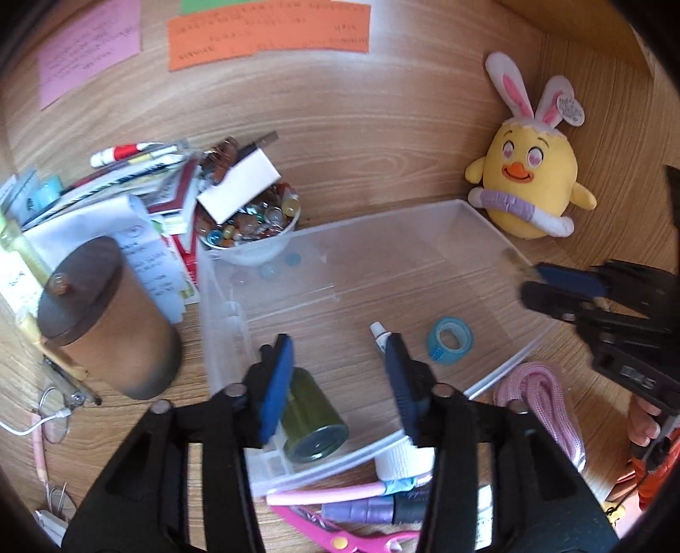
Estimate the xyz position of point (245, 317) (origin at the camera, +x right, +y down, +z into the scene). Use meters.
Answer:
(-0.086, 0.037, 0.223)

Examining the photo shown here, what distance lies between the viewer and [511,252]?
0.661 ft

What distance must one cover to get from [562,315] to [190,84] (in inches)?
13.89

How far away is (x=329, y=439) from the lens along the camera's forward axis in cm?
12.6

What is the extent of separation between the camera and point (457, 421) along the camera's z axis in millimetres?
61

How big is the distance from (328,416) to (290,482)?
0.048 m

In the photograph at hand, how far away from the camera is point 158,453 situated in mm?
45

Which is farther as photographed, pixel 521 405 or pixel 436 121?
pixel 436 121

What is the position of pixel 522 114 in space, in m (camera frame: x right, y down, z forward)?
(0.268, -0.237, 0.260)

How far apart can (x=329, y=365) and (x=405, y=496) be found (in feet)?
0.393

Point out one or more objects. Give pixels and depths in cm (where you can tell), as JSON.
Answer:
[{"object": "brown lidded canister", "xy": [106, 314]}, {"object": "white ointment tube", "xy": [379, 335], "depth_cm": 20.6}, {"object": "blue tape roll", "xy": [449, 340], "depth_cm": 21.1}, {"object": "dark green jar", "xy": [314, 420], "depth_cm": 12.4}, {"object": "yellow chick plush", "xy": [531, 183], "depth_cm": 25.4}, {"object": "clear plastic bin", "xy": [488, 221]}]

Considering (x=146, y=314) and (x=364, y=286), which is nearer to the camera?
(x=146, y=314)

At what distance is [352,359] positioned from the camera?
0.681 ft

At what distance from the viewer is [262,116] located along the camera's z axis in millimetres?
232

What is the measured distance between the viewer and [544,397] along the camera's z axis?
5.95 inches

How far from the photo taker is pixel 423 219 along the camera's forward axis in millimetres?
243

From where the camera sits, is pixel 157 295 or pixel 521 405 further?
pixel 157 295

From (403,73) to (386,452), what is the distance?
0.365 metres
